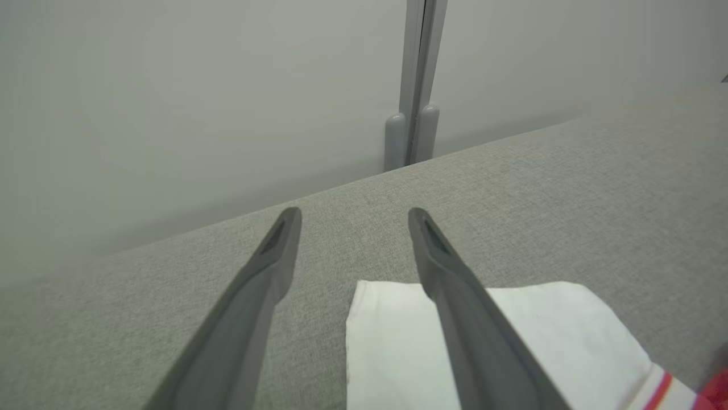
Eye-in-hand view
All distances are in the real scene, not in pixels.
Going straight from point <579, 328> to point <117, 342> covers 25.3 centimeters.
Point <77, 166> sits 38.1 centimeters from the camera.
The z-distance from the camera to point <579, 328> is 13.7 centimeters.
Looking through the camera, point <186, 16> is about 30.4 centimeters away.
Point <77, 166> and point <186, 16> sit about 27.5 centimeters from each other.
